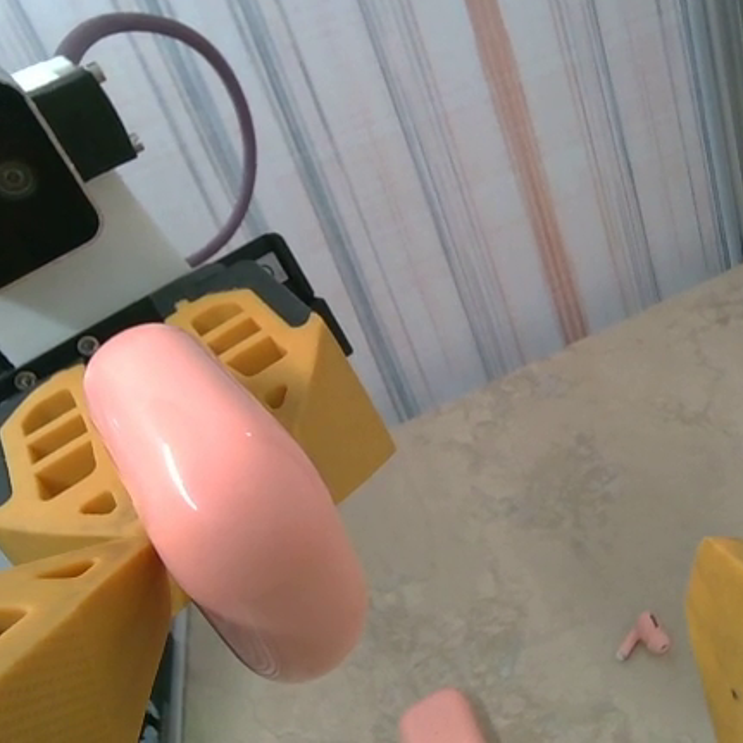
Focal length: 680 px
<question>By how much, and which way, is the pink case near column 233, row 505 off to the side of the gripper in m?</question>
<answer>left 0.02</answer>
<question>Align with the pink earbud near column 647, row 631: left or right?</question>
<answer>right</answer>
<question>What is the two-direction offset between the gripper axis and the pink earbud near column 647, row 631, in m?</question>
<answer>right 0.13, down 0.27</answer>
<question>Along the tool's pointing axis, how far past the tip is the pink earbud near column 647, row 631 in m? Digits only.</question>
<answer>0.21</answer>
